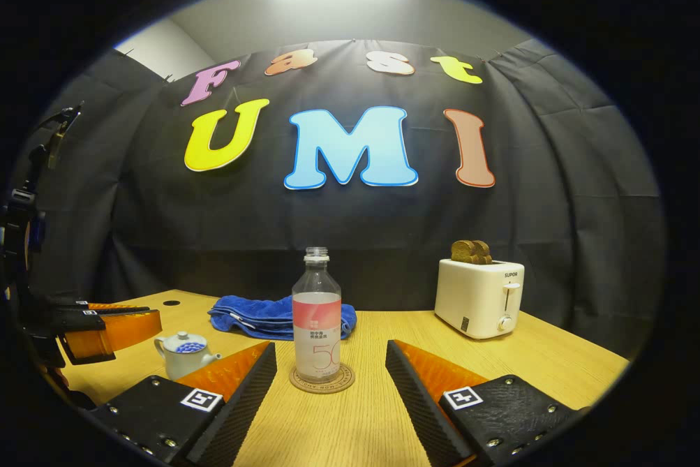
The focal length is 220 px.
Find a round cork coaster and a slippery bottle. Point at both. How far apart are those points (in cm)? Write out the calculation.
Round cork coaster: at (343, 381), depth ~ 25.3 cm
Slippery bottle: at (315, 290), depth ~ 24.4 cm
Offset in the image plane ~ 15.3 cm
Depth offset = 25.3 - 24.4 = 0.9 cm
Distance = sqrt(offset in the image plane**2 + depth offset**2) = sqrt(15.3**2 + 0.9**2) = 15.3 cm
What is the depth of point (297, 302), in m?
0.246
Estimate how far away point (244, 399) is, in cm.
7.5
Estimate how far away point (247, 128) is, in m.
0.604
